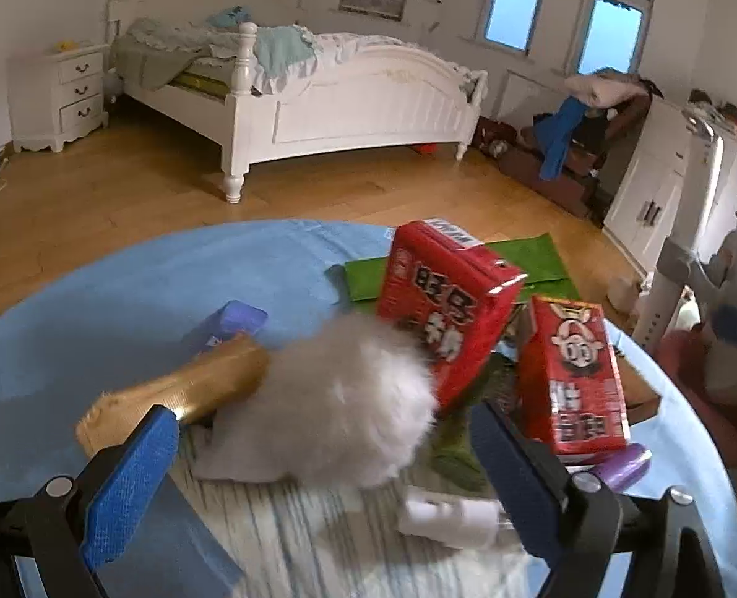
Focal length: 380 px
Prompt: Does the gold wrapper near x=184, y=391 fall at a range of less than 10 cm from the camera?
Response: No.

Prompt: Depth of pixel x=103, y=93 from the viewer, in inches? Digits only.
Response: 70.4

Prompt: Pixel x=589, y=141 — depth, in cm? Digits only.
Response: 209.0

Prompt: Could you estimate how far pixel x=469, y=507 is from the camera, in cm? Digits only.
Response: 13.8

